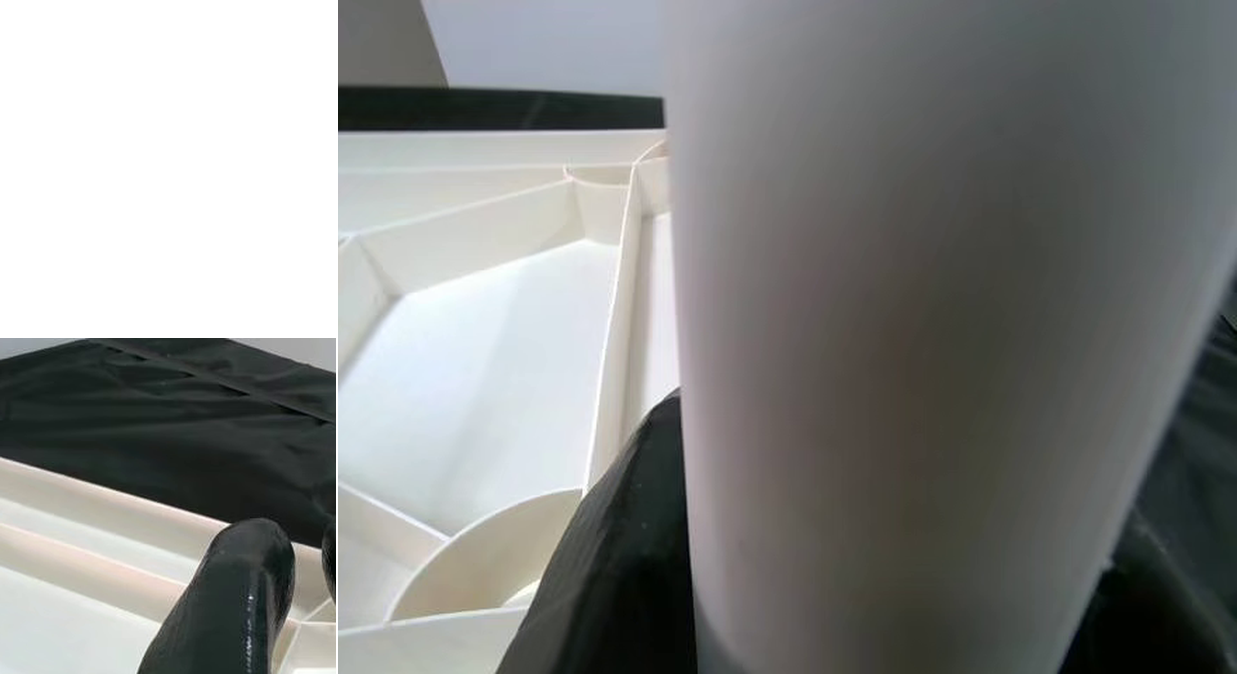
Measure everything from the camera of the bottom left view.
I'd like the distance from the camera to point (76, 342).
Roughly 61.7 centimeters from the viewpoint.
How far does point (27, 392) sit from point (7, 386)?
2.0 centimeters or so.
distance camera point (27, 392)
That's 52.3 centimeters.
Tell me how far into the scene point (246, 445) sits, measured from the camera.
Maybe 44.8 centimeters.
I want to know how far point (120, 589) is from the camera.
Point (120, 589) sits about 28.9 centimeters away.
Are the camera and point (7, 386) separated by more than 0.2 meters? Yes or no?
Yes.
